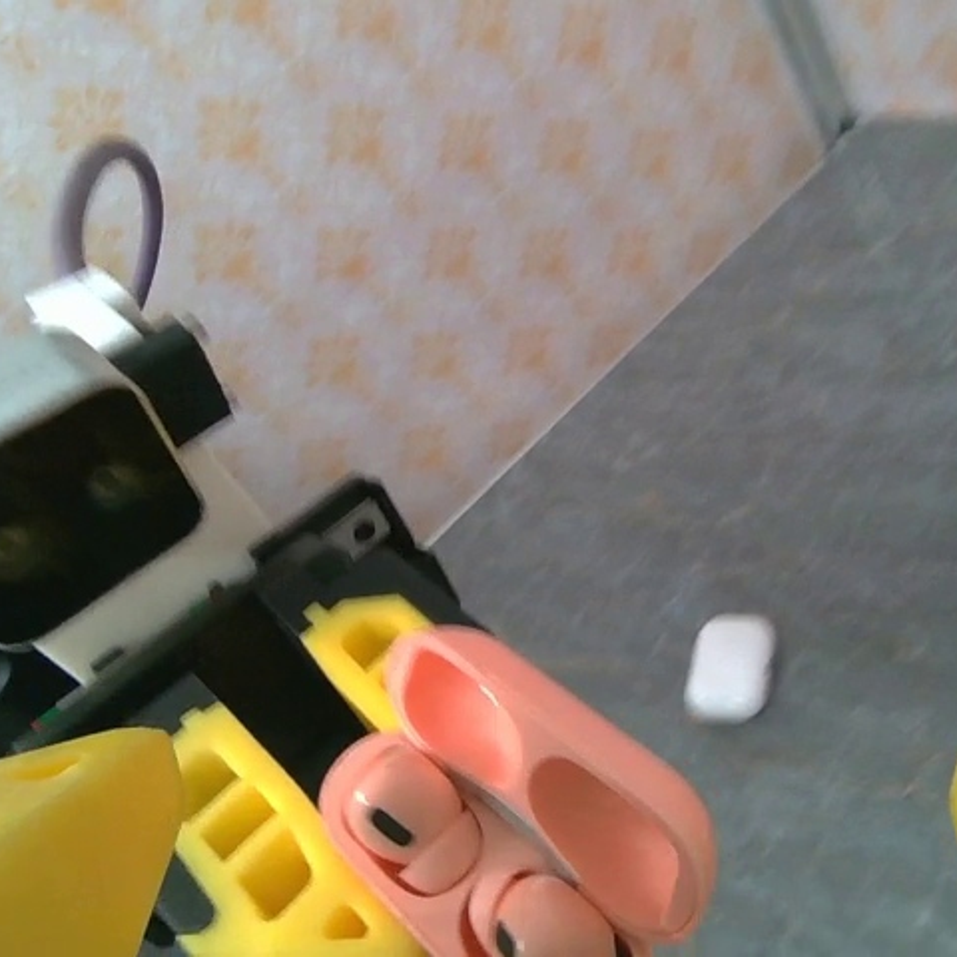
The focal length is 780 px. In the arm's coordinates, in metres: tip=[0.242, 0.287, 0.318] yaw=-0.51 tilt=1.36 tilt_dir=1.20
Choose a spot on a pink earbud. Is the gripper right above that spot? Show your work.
Pink earbud: pixel (545, 918)
Spot straight below the gripper: (625, 811)
Gap right in the image ≈ -0.016 m
Gap up in the image ≈ -0.008 m
Image right, in the arm's axes = (cos(yaw), sin(yaw)) = (cos(-0.51), sin(-0.51)) = (0.873, -0.488)
Image up, in the arm's axes = (-sin(yaw), cos(yaw)) = (0.488, 0.873)
Move = gap right * image right + gap up * image up = -0.016 * (0.873, -0.488) + (-0.008) * (0.488, 0.873) = (-0.018, 0.001) m
Target = tip + move = (0.242, 0.287) + (-0.018, 0.001) = (0.224, 0.288) m
Length of the move = sqrt((-0.018)^2 + 0.001^2) = 0.018 m
Lined up (within 0.02 m)? 0.018 < 0.02, so yes
